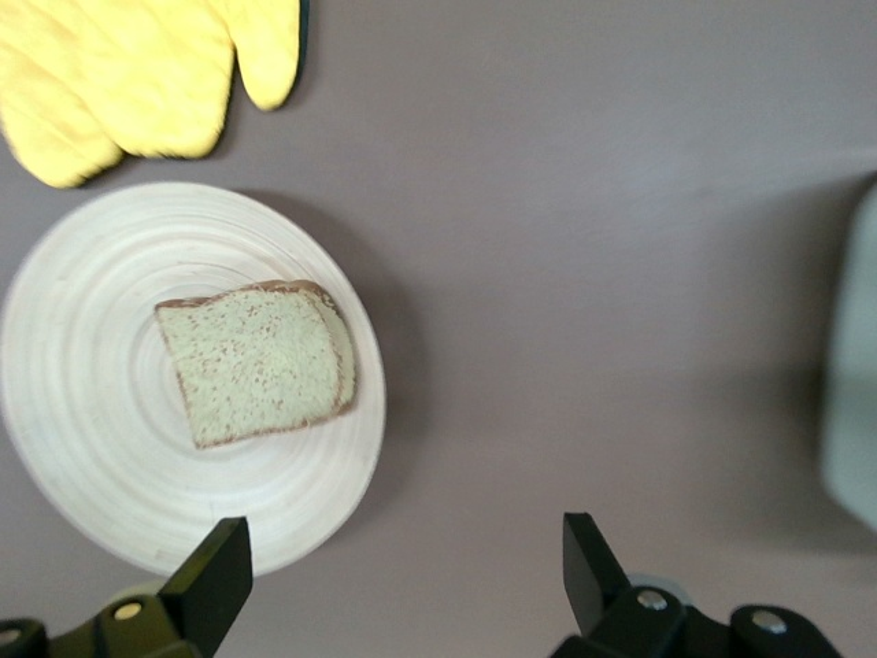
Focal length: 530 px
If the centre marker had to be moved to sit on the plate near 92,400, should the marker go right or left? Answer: left
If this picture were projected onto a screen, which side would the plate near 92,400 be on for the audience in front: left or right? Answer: left
